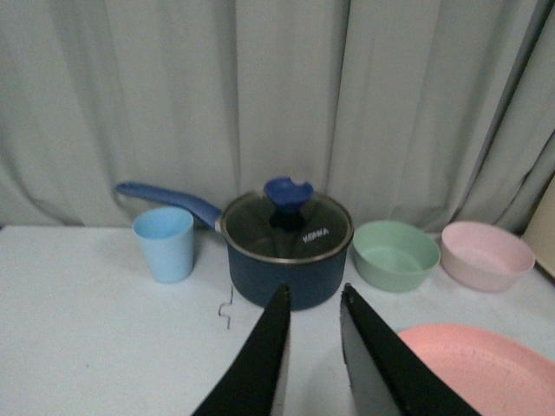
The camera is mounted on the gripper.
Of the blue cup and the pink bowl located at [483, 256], the blue cup is taller.
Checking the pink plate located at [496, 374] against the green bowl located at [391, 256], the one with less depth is the pink plate.
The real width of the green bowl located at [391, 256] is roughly 11.5 cm.
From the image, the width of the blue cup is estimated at 6.5 cm.
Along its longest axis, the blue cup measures 10.2 cm.
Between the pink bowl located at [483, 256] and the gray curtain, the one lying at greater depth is the pink bowl.
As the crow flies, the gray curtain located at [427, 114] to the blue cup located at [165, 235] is 38.7 cm.
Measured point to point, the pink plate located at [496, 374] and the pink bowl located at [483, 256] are 22.2 cm apart.
